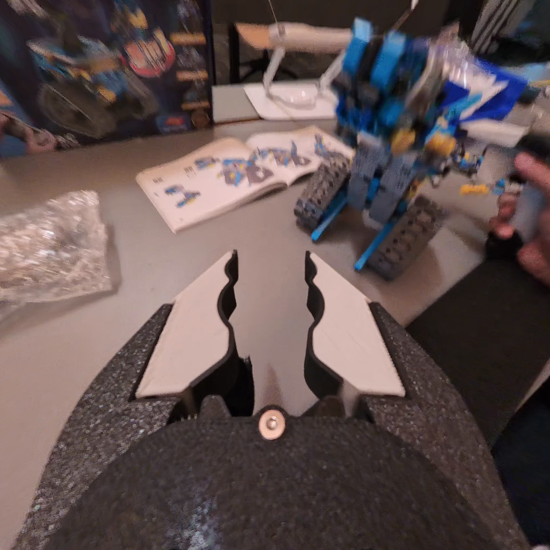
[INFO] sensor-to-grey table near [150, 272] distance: 0.255 m
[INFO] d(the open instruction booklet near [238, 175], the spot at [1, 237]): 0.260 m
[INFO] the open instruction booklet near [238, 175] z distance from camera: 0.343 m
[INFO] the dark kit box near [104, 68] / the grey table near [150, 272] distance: 0.287 m
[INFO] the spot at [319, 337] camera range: 0.078 m
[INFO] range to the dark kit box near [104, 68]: 0.304 m
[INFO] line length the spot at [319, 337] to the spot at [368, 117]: 0.113 m
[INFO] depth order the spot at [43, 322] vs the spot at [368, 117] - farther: the spot at [43, 322]
